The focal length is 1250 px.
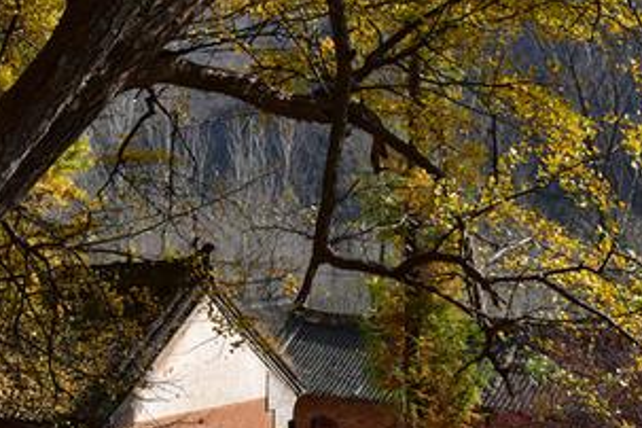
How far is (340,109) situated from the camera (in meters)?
8.20

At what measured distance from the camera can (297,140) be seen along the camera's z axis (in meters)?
72.2

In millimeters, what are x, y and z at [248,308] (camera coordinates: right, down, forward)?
(-1336, 1750, 23234)

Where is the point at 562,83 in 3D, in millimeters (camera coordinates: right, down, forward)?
(2220, -1196, 11557)

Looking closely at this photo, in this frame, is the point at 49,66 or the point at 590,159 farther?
the point at 590,159

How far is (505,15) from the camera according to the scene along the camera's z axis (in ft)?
35.0

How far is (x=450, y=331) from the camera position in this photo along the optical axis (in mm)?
19201

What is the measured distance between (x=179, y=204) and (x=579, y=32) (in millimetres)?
5768

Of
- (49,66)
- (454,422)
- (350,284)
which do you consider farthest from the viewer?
(350,284)

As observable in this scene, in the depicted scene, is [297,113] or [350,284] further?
[350,284]

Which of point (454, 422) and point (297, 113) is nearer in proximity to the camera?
point (297, 113)

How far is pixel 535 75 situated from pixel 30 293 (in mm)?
4932

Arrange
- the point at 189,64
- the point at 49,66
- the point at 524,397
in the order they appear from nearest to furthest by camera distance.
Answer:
the point at 49,66 < the point at 189,64 < the point at 524,397

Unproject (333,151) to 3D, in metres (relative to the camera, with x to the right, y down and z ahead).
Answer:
(0.08, -0.39, 7.85)

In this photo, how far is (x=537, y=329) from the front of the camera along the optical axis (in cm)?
1094

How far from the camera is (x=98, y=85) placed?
7332mm

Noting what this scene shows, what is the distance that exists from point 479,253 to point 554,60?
195 cm

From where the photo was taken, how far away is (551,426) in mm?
25313

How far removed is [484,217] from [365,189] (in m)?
2.40

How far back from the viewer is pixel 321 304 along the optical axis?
57537 millimetres

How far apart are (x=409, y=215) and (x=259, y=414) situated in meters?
9.79

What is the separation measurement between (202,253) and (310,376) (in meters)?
23.6

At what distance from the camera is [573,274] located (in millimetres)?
9382
